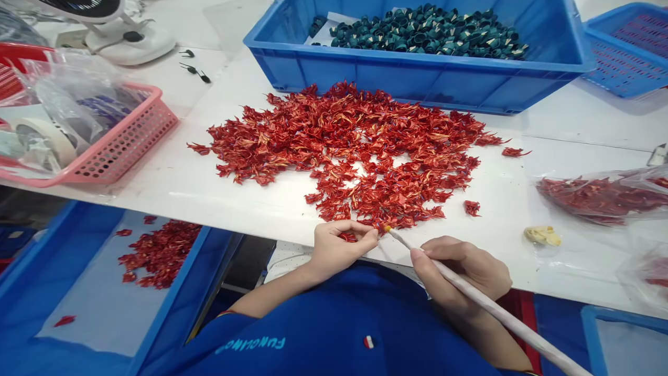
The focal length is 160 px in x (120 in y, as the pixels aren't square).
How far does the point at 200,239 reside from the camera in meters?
0.419

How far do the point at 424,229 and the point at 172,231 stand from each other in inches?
26.88

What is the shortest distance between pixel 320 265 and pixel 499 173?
39.2cm

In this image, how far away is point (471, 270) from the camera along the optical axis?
0.419 feet

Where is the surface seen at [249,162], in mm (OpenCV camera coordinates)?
(-166, -68, 338)

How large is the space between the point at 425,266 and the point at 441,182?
20.9 centimetres

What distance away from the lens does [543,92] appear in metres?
0.290

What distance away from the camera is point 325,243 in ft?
0.673

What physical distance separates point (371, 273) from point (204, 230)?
1.353 feet

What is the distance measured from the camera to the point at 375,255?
268 mm

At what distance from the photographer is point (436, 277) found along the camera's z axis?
0.453 ft

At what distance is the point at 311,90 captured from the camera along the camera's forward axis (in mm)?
387

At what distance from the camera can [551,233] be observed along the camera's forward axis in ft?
0.784

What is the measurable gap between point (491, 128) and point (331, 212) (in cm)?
42.2

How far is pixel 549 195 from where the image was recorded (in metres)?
0.268

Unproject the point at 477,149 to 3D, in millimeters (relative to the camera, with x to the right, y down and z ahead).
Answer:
(300, -105, 325)

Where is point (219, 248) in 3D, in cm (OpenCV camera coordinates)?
(-32.1, 22.5, 48.0)

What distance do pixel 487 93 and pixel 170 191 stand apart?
2.344 feet
